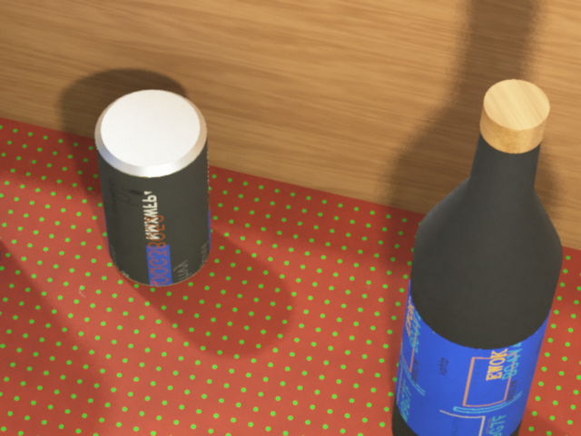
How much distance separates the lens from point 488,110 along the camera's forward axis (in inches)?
29.89

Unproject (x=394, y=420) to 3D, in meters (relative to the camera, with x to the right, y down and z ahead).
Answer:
(0.062, 0.120, 0.986)

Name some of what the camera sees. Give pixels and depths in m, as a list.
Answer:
- bottle (481, 283): 0.824 m

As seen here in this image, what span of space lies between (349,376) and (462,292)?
0.686 feet

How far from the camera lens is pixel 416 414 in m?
0.94

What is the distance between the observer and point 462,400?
2.965 feet

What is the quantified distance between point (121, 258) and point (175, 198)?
0.08 m

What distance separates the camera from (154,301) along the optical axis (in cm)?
105.5

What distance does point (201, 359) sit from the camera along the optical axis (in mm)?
1030

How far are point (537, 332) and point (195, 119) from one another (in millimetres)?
248

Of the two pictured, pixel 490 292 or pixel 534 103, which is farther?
pixel 490 292

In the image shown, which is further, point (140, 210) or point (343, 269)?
point (343, 269)

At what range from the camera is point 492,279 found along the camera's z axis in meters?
0.82

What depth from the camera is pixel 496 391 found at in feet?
2.94

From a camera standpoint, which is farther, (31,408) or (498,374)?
(31,408)

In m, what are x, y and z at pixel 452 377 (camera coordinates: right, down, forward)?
(0.086, 0.085, 0.889)

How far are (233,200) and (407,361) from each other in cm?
22.9

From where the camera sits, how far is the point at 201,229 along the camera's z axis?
103.5 centimetres
